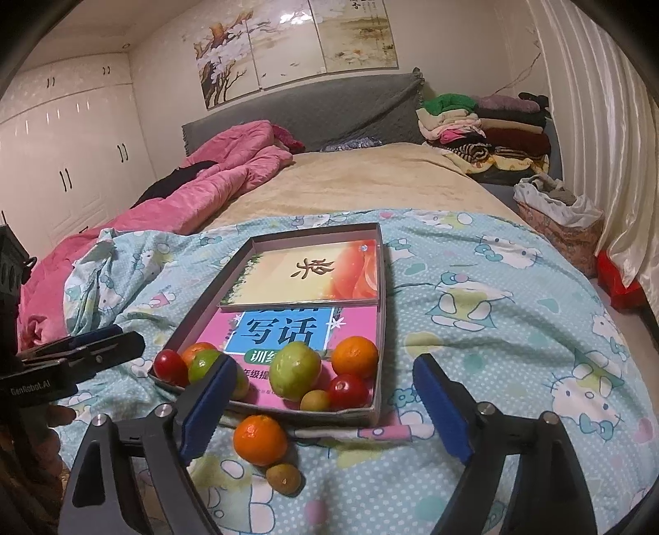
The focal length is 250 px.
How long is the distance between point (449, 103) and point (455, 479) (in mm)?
1794

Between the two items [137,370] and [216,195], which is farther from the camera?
[216,195]

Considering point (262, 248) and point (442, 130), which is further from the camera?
point (442, 130)

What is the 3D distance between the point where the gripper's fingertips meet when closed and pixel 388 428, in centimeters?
7.3

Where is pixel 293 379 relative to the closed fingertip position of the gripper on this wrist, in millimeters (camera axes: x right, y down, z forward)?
(-25, 30, 47)

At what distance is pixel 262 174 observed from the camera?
1053 mm

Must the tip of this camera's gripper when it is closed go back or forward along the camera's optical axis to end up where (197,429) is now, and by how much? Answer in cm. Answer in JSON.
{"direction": "back", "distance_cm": 6.1}

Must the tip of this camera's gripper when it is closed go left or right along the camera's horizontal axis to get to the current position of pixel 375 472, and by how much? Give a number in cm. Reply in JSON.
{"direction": "right", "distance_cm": 3.2}

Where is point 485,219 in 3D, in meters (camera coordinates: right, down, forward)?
(0.288, -0.126, 0.382)

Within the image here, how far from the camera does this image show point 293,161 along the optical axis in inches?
56.27

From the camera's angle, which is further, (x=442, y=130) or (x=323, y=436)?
(x=442, y=130)

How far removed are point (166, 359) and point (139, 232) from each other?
18.45 inches

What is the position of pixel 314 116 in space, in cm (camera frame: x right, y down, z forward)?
(-9.4, -135.4, 166.1)

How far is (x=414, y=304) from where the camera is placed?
0.839ft

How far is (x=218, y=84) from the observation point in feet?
5.372

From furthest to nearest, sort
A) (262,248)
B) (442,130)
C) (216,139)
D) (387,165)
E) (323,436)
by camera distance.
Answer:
1. (216,139)
2. (442,130)
3. (387,165)
4. (262,248)
5. (323,436)

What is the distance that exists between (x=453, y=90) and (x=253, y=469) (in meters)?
2.375

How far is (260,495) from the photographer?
0.452 ft

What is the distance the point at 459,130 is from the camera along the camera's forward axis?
1.127 m

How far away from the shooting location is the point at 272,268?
0.364m

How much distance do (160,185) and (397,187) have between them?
4.623 ft

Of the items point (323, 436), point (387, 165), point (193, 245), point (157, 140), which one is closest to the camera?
point (323, 436)

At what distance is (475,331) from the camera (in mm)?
199

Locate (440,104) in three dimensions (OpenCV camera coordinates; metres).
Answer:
(0.727, -1.172, 1.173)

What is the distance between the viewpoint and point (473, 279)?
25.9 centimetres

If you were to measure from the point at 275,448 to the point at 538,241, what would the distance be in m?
0.460

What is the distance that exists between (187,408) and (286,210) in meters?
0.585
